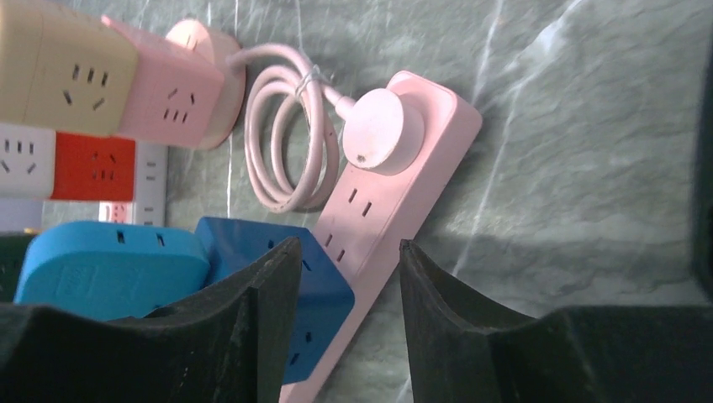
point x=74, y=107 compared to point x=223, y=223, nearer: point x=223, y=223
nearer to lens (point x=260, y=345 / point x=674, y=301): point x=260, y=345
true distance point x=316, y=83 to point x=602, y=153 (cm): 13.6
distance from point x=674, y=301 to point x=145, y=54 (cm): 27.6
depth reading for point x=316, y=83 (cm): 19.0
closer: point x=145, y=54 or point x=602, y=153: point x=602, y=153
direct distance point x=260, y=345–point x=223, y=223 (cm): 8.3
